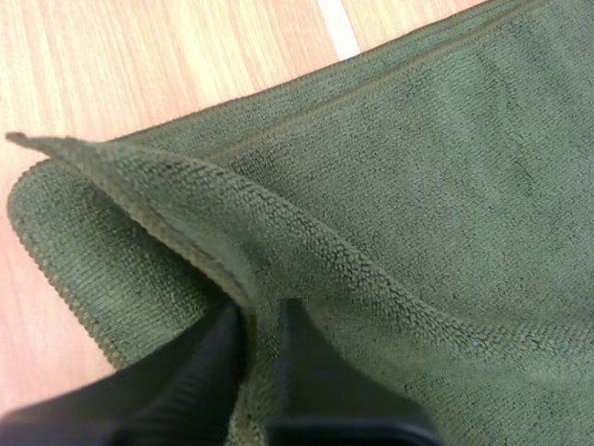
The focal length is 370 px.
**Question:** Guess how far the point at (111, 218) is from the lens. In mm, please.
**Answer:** 131 mm

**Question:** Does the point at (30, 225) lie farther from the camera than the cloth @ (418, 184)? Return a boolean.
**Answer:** false

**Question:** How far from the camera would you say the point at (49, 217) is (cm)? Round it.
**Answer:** 13 cm

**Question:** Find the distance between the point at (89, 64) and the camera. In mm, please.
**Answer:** 155 mm

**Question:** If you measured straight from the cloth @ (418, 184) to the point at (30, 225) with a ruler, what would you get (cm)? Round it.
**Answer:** 16 cm

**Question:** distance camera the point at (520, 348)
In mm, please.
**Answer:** 157 mm

